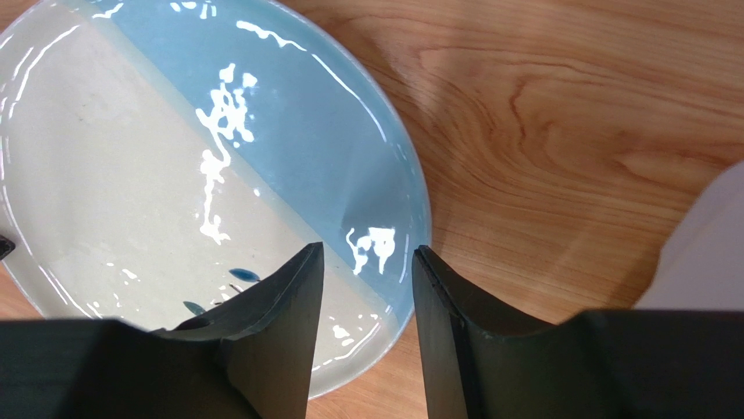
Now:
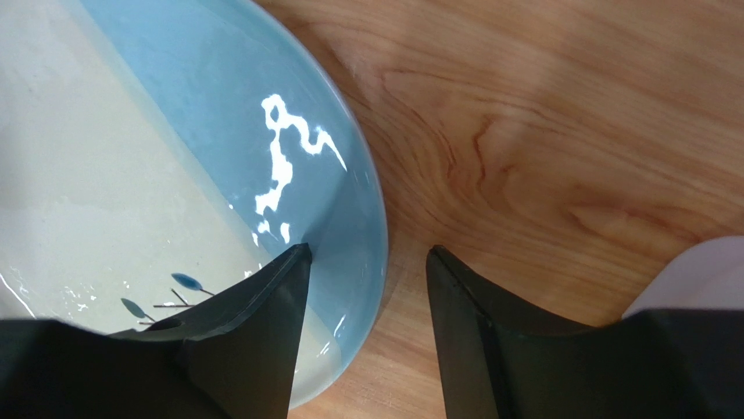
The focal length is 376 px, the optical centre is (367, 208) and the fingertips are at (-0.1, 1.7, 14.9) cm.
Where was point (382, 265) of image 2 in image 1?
[426, 236]
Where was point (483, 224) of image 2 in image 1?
[528, 182]
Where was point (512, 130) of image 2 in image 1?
[547, 88]
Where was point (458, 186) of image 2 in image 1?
[500, 148]
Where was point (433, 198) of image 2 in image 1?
[477, 162]
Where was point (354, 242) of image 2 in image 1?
[398, 216]
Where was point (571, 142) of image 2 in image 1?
[609, 91]
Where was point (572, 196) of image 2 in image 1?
[617, 144]
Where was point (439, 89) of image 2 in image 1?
[472, 59]
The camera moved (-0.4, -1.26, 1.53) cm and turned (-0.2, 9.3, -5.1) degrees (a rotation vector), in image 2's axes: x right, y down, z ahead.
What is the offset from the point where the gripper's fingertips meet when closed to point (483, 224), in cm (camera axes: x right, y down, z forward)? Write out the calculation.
Match in image 1: (528, 182)
Lens distortion: small
With the camera's turn undone = (528, 182) rotated by (0.2, -9.3, 5.1) degrees = (462, 193)
Shift in y = 193 - 224 = -31 px
Pixels from centre = 193 - 208 = -15 px
Depth = (focal length * move down - pixels from centre * move ahead) / shift = (376 * (-1.26) - (-15) * 1.53) / (-31) = (-473.76 - (-22.95)) / (-31) = -450.81 / (-31) = 14.5 cm
Right of the camera = (x - centre x) * depth / focal length = (483 - 367) * 14.5 / 376 = 4.5 cm
Down from the camera = (y - centre y) * depth / focal length = (224 - 208) * 14.5 / 376 = 0.6 cm
From the fingertips = (right, down, depth) - fingertips = (4.5, 0.6, 14.5) - (-0.1, 1.7, 14.9) = (4.6, -1.1, -0.4) cm
If I closed now, would that point be between the fingertips? maybe
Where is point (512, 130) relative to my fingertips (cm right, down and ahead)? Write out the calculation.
Match in image 1: (547, 88)
Lens distortion: small
With the camera's turn undone = (547, 88) rotated by (0.2, -9.3, 5.1) degrees = (486, 107)
Shift in x = 486 - 512 = -26 px
Pixels from centre = 486 - 367 = 119 px
Depth = (focal length * move right - pixels from centre * move ahead) / shift = (376 * (-0.4) - 119 * 1.53) / (-26) = (-150.4 - 182.07) / (-26) = -332.47 / (-26) = 12.8 cm
Right of the camera = (x - centre x) * depth / focal length = (512 - 367) * 12.8 / 376 = 4.9 cm
Down from the camera = (y - centre y) * depth / focal length = (130 - 208) * 12.8 / 376 = -2.7 cm
From the fingertips = (right, down, depth) - fingertips = (4.9, -2.7, 12.8) - (-0.1, 1.7, 14.9) = (5.0, -4.4, -2.1) cm
If I closed now, would that point be between the fingertips? no
